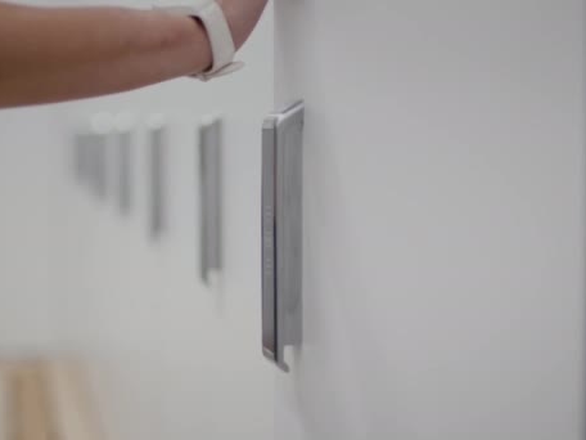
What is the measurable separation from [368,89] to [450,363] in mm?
231

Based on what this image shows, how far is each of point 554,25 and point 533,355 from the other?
0.21 m

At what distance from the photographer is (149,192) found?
6.66 feet

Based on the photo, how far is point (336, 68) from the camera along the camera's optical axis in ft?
2.83

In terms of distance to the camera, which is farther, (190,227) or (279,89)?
(190,227)

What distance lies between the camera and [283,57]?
0.97 meters

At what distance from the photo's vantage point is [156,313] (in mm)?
1986

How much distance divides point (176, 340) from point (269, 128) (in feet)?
3.09

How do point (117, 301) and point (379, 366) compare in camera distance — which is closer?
point (379, 366)

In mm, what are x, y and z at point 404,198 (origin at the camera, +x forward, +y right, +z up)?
(778, 84, 16)

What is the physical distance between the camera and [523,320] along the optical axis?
0.66 m

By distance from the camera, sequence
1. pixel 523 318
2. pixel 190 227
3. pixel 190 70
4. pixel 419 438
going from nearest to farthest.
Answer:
pixel 523 318, pixel 419 438, pixel 190 70, pixel 190 227

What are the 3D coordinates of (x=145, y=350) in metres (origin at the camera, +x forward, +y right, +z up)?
(2.11, -0.30, -0.27)

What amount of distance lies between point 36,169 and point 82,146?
823 mm

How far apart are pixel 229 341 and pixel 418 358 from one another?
57 centimetres

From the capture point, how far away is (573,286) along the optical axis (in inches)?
23.7

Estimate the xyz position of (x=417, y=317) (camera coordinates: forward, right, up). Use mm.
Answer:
(770, 93, -73)

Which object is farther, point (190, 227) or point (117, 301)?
point (117, 301)

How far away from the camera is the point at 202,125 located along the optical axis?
1349 mm

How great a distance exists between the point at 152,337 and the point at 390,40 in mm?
1340

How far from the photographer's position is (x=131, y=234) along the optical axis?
243cm

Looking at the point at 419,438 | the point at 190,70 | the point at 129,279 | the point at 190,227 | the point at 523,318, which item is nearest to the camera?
the point at 523,318

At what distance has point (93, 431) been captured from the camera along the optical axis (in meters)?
2.96
